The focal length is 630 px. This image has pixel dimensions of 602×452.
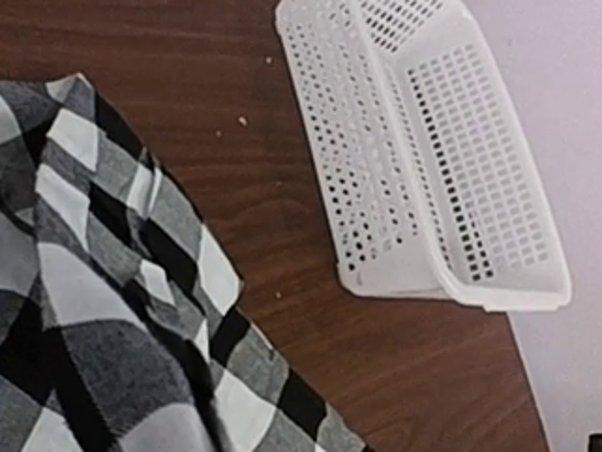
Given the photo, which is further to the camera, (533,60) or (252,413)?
(533,60)

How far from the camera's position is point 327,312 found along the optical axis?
45.4cm

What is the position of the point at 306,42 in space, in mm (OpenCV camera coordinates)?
(5, -153, 511)

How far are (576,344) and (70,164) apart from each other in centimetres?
60.1

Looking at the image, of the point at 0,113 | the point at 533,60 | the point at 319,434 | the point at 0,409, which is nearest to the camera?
the point at 0,409

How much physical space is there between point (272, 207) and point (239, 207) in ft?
0.11

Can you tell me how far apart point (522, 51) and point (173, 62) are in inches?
18.18

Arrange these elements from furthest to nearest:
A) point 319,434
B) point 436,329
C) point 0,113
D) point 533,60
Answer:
point 533,60, point 436,329, point 319,434, point 0,113

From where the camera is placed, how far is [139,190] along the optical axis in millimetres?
340

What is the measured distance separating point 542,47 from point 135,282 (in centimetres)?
58.8

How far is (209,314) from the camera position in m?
0.35

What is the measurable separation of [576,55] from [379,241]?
0.41 meters

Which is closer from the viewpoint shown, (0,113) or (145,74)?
(0,113)

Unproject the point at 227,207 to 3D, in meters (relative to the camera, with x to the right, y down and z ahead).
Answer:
(-0.049, -0.013, 0.421)

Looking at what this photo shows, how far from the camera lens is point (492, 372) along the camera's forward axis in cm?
60.6

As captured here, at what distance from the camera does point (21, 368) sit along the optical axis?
267 millimetres

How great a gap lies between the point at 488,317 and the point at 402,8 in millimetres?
334

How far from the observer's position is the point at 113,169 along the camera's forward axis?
33.3cm

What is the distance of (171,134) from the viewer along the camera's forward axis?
41.0 cm

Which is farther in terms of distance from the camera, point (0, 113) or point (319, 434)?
point (319, 434)

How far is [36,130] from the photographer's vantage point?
1.051 feet

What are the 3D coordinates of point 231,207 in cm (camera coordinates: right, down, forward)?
(-4.7, -1.3, 42.3)

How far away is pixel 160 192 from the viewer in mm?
348
